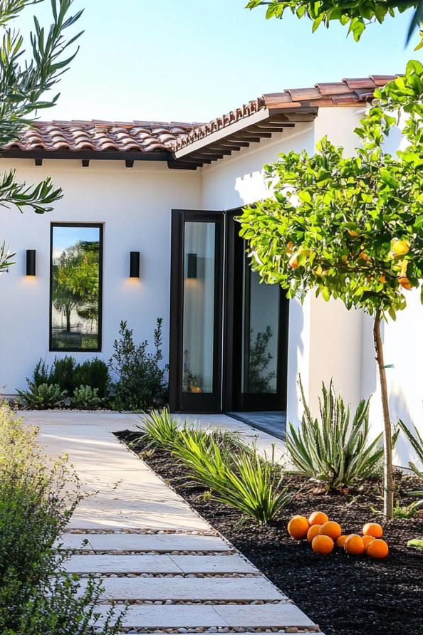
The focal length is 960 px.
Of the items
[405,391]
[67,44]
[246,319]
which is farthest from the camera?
[246,319]

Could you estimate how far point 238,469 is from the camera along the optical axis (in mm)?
8007

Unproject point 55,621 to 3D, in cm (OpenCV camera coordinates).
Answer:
(-44, 86, 270)

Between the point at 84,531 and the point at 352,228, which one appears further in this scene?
the point at 84,531

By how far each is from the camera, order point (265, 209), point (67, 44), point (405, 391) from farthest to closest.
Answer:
point (405, 391)
point (265, 209)
point (67, 44)

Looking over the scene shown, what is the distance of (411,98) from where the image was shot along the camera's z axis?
10.6ft

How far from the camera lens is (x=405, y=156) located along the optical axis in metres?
3.30

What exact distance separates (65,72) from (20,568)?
88.8 inches

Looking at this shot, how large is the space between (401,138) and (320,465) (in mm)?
3042

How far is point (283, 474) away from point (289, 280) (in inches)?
111

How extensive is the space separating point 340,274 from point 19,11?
9.91 feet

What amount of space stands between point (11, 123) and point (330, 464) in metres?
5.40

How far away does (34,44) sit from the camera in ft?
9.28

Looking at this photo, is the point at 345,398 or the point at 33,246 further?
the point at 33,246

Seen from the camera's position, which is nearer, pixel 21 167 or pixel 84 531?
pixel 84 531

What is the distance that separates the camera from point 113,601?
4673 millimetres

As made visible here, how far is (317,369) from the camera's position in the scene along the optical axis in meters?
9.51

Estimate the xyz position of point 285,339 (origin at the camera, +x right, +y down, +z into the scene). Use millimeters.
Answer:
(1057, 313, 13832)

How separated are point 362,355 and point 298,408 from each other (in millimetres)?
825

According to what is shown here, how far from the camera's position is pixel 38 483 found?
18.6ft

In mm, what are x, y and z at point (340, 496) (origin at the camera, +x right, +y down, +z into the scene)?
(1020, 1414, 7588)

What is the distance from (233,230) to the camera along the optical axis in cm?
1335

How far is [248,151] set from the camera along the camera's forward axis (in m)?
12.1
